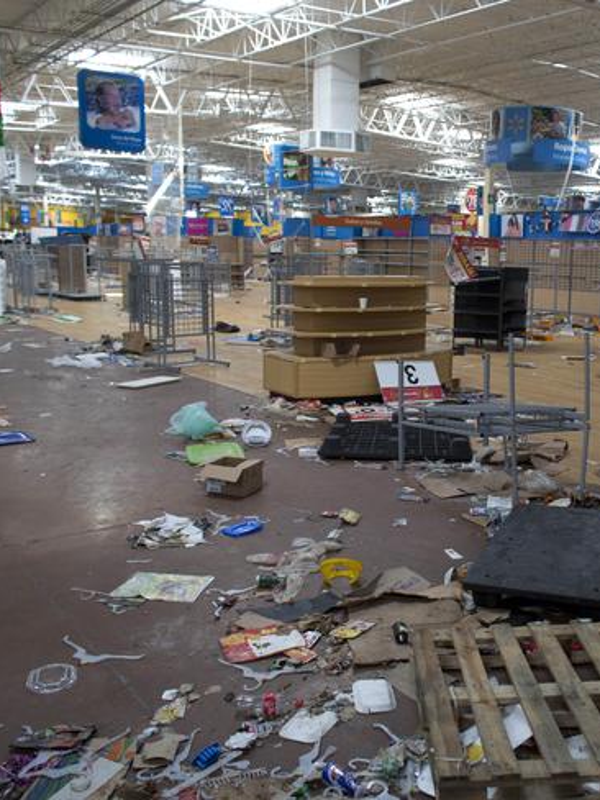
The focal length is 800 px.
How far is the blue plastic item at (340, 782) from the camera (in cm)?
259.8
